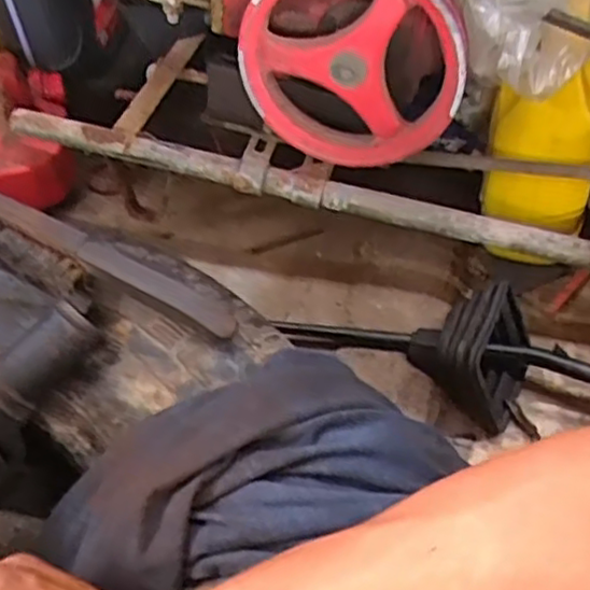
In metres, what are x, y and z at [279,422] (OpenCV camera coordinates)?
(-0.008, 0.070, 0.405)

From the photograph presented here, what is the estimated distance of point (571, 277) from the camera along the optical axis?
0.743 metres

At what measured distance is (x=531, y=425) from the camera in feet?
2.146

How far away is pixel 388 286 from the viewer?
72.4 cm

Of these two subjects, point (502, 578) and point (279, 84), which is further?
point (279, 84)

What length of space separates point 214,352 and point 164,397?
4.4 centimetres

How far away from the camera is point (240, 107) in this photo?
0.700m

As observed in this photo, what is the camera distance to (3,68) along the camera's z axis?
0.814m

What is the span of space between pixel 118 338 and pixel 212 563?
188 mm

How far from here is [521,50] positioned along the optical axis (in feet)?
1.851

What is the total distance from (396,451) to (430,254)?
361 mm

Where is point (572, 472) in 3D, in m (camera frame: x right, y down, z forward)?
(0.110, 0.070, 0.286)

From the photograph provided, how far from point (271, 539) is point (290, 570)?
0.183 feet

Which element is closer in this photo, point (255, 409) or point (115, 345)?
point (255, 409)

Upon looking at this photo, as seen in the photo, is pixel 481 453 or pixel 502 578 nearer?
pixel 502 578

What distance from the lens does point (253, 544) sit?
1.263 feet

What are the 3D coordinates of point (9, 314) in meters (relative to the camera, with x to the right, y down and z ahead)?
(-0.211, 0.014, 0.554)

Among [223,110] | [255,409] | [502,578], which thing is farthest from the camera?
[223,110]

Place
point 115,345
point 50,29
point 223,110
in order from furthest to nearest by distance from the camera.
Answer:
1. point 50,29
2. point 223,110
3. point 115,345

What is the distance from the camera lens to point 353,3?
59.7cm

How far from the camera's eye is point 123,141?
0.694 meters

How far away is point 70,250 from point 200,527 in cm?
21.8

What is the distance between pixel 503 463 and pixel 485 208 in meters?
0.457
